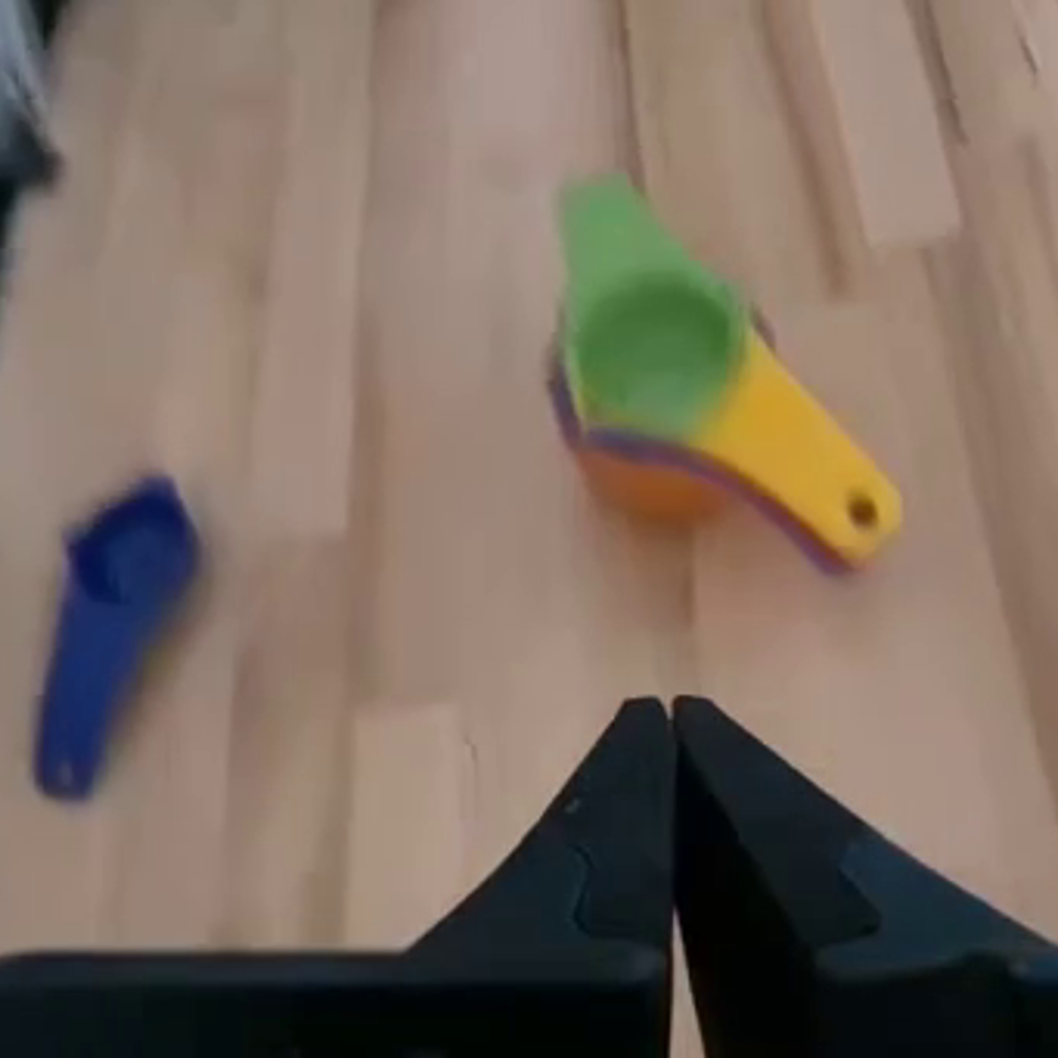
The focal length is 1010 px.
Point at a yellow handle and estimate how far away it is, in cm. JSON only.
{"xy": [771, 435], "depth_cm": 33.8}
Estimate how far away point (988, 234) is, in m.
0.43
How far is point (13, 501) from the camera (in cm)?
46.0
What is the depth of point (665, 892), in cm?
6.5
